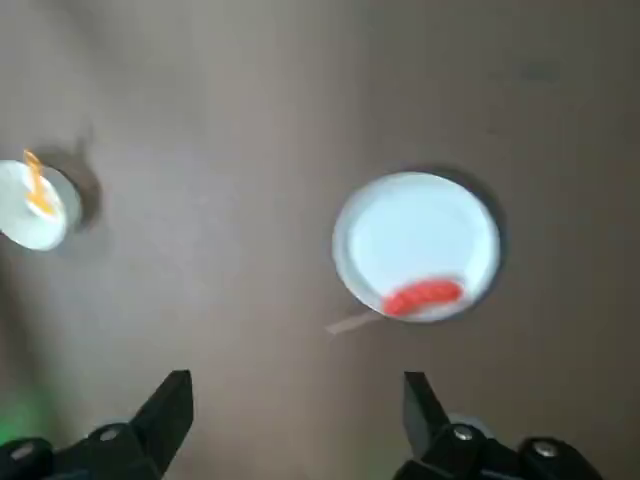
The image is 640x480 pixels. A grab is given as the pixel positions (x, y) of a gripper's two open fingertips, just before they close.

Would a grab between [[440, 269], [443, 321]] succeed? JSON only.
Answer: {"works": true}

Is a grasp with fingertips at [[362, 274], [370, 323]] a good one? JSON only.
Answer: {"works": false, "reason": "slips"}

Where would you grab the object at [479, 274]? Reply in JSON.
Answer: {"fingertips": [[423, 268], [448, 321]]}

